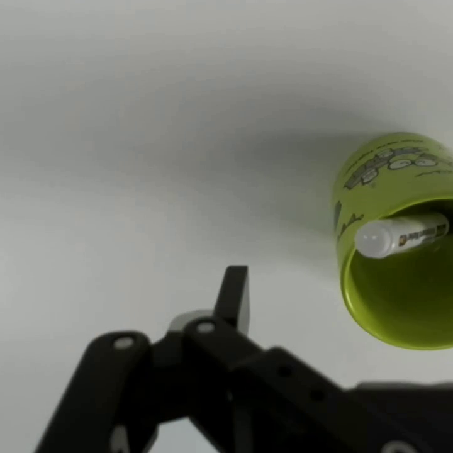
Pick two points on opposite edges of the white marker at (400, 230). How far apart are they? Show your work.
Real size ~ 1.4 cm
Edges: (398, 218), (405, 251)
Size in pixels = sqrt((405 - 398)**2 + (251 - 218)**2) = 34 px
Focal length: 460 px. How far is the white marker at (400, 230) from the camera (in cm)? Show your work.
Depth = focal length * real size / size in pixels = 460 * 1.4 / 34 = 18.9 cm
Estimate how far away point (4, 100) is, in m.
0.27
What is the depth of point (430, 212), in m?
0.24
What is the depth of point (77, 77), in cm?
26.6
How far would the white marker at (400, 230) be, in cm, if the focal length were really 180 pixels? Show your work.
Depth = focal length * real size / size in pixels = 180 * 1.4 / 34 = 7.4 cm
